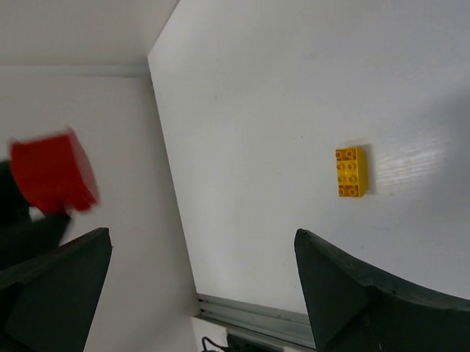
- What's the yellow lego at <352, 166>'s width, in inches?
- 1.4 inches
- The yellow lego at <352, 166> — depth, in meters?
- 0.402 meters
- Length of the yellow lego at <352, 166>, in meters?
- 0.061 meters
